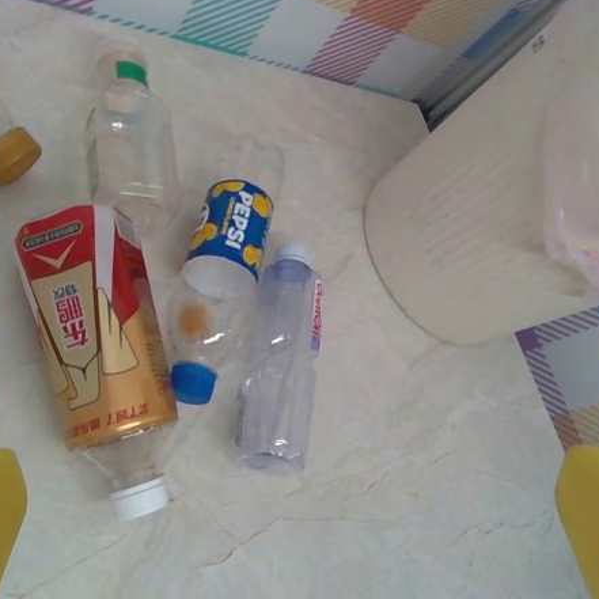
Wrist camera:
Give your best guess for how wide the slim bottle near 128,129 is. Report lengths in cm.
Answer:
roughly 6.3 centimeters
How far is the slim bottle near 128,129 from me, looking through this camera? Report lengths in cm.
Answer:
roughly 38.9 centimeters
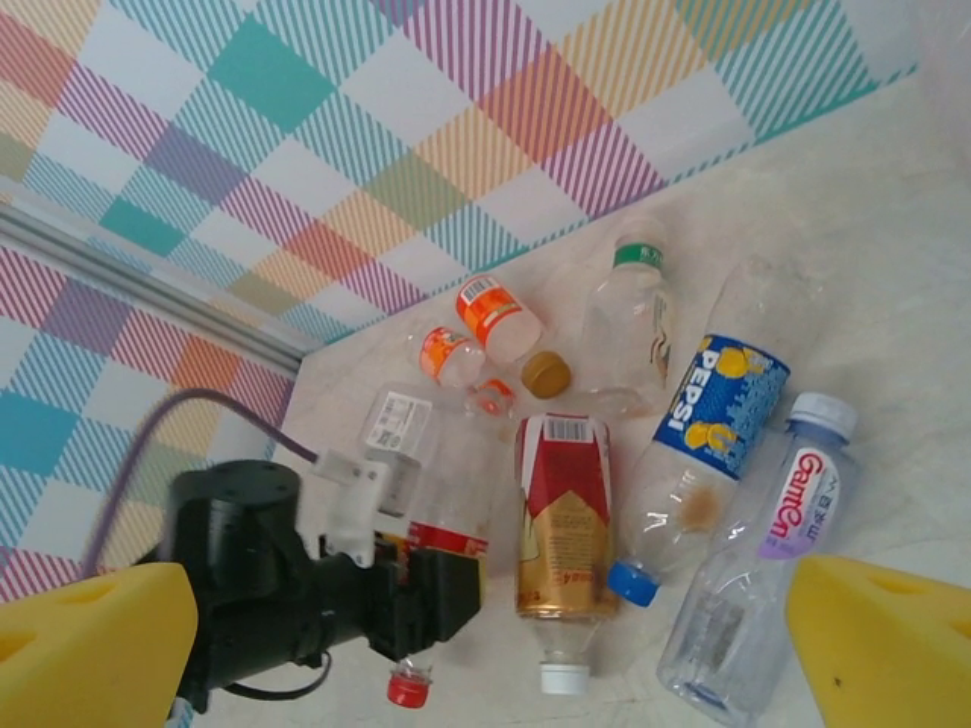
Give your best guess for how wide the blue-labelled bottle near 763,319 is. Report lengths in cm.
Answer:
roughly 5.2 centimeters
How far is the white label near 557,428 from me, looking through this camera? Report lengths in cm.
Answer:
roughly 42.6 centimeters
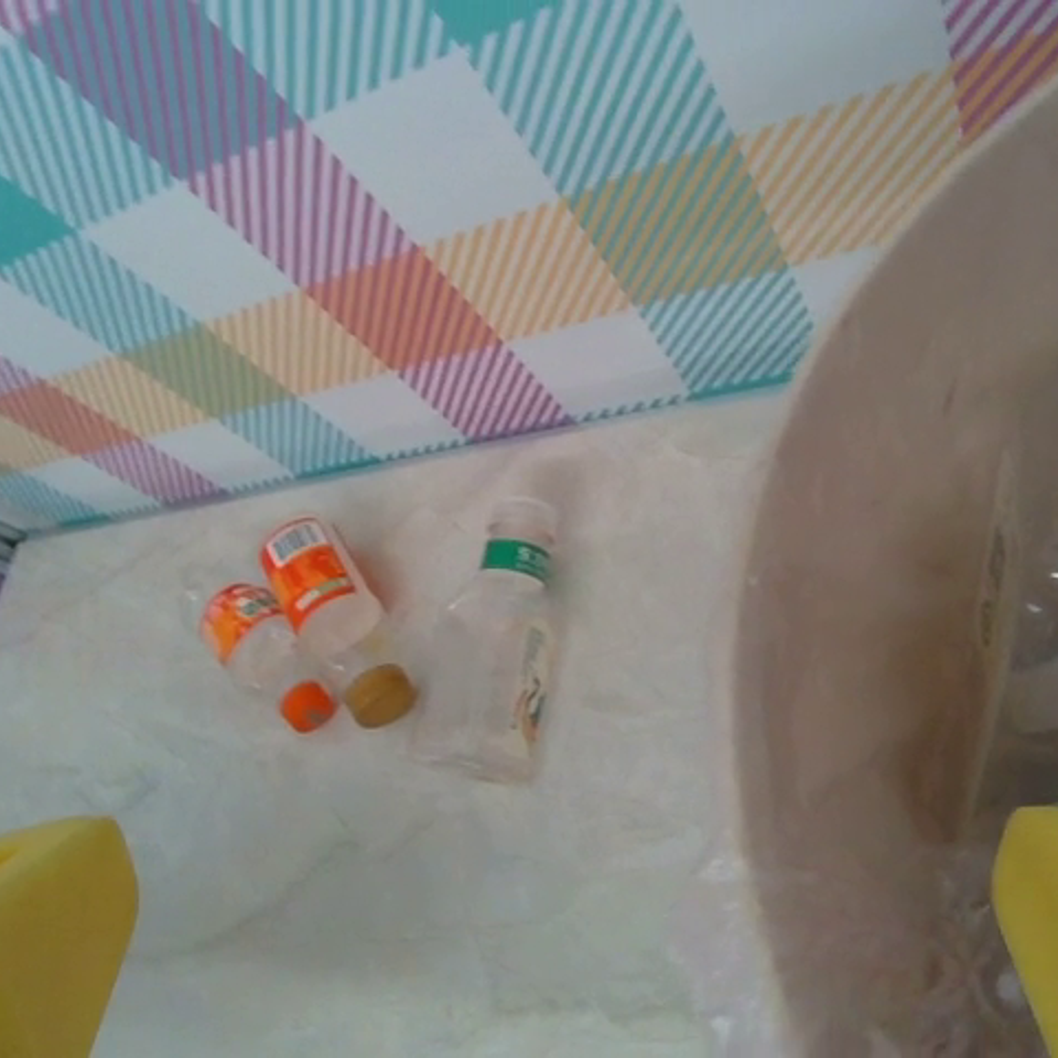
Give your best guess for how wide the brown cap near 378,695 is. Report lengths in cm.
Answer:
roughly 3.9 centimeters
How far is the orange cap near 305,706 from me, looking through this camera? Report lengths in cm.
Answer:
roughly 55.9 centimeters
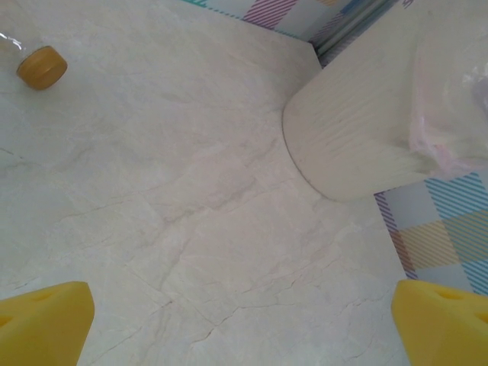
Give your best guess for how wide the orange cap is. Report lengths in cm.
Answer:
roughly 3.9 centimeters
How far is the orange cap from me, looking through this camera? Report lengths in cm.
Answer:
roughly 26.2 centimeters
